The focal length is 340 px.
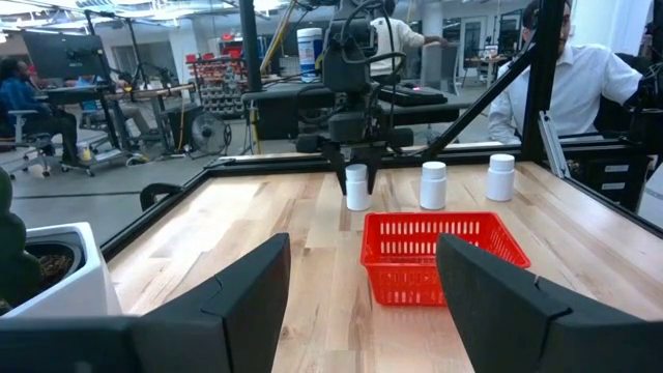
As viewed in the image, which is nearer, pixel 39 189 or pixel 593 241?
pixel 593 241

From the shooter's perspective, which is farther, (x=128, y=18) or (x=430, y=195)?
(x=128, y=18)

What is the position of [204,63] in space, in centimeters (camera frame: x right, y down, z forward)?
(-141.1, -137.7, 362.2)

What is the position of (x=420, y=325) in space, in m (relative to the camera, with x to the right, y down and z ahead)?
(0.091, 0.144, 0.357)

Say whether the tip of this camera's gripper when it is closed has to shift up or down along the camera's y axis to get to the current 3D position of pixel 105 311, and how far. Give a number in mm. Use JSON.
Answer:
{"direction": "down", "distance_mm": 64}

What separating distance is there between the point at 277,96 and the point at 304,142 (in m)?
0.704

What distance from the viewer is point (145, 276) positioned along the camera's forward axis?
0.442 meters

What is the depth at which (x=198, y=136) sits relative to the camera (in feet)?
11.623

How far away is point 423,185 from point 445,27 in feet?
11.173

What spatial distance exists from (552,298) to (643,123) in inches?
43.58

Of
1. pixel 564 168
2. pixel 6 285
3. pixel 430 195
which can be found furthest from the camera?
pixel 564 168

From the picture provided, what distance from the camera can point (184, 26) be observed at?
3802 millimetres

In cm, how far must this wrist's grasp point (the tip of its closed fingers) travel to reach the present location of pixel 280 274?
3.2

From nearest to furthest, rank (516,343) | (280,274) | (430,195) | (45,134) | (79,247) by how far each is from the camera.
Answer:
(516,343) → (280,274) → (79,247) → (430,195) → (45,134)

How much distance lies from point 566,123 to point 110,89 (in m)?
3.854

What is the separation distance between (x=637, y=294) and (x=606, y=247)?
0.335 ft

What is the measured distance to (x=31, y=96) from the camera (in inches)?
126.41

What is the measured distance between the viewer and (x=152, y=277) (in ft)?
1.442

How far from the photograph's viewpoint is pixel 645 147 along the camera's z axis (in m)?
0.866

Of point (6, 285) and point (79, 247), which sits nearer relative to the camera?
point (6, 285)

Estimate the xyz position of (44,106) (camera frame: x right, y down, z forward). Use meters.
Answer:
(-2.851, -0.828, 3.255)

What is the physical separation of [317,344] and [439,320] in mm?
135

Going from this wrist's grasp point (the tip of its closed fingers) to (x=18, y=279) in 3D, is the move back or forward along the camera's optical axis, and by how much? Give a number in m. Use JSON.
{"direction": "forward", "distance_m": 0.107}

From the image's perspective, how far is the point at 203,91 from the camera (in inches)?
145.18

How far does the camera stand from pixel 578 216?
56.5 centimetres

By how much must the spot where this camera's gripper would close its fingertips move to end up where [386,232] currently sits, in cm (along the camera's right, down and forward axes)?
(6.1, 3.8, 35.0)

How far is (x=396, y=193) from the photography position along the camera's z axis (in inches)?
27.24
